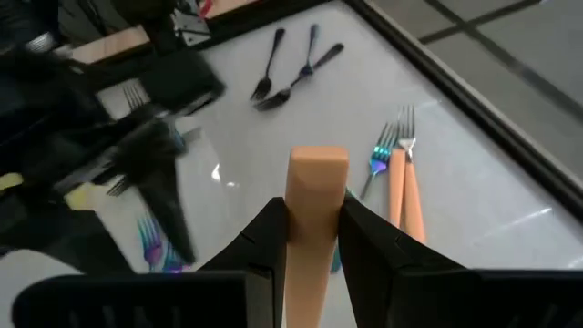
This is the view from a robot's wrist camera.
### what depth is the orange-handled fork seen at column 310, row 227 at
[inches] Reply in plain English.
Relative to the camera, the orange-handled fork seen at column 310, row 227 sits at a depth of 4.1 inches.

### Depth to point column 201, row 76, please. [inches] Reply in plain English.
The estimated depth of point column 201, row 76 from the camera is 6.4 inches.

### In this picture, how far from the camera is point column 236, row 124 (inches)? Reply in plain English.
Point column 236, row 124 has a depth from the camera of 18.3 inches.

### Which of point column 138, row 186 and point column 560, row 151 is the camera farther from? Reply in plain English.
Of point column 138, row 186 and point column 560, row 151, the one with the larger depth is point column 560, row 151.

